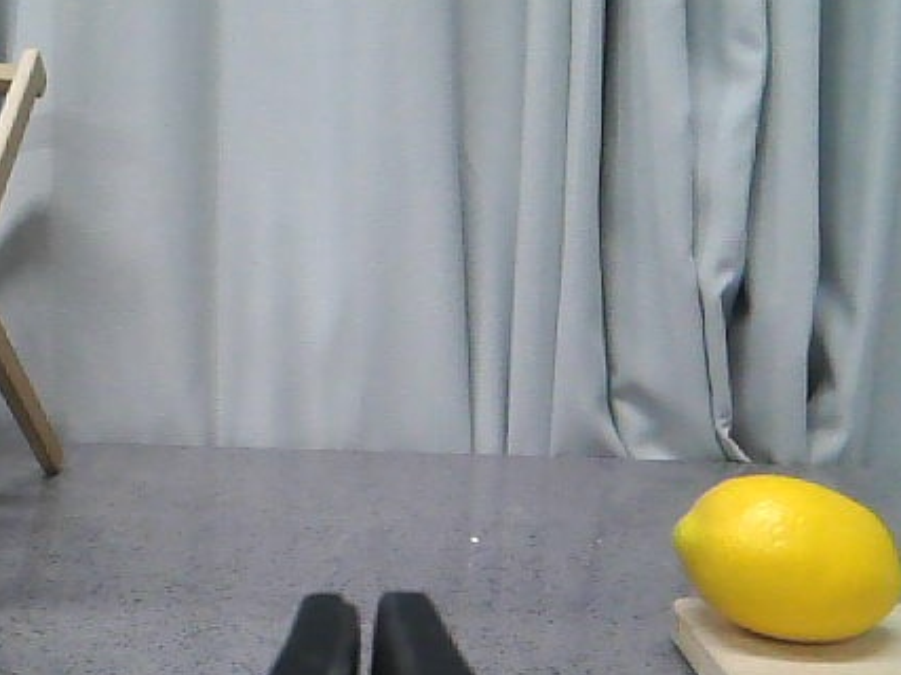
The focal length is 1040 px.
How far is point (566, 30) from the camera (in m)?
0.726
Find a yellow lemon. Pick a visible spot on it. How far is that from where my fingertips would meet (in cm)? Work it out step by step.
Where the fingertips would meet: at (364, 666), depth ≈ 11.6 cm
Yellow lemon: at (786, 555), depth ≈ 39.3 cm
Forward = object depth − fingertip depth = 39.3 − 11.6 = 27.7 cm
Right of the fingertips ≈ 15.7 cm
Down from the fingertips ≈ 3.6 cm
Straight-line distance = √(forward² + right² + down²) = √(27.7² + 15.7² + 3.6²) = 32.0 cm
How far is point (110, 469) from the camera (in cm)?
71.1
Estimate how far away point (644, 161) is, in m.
0.738
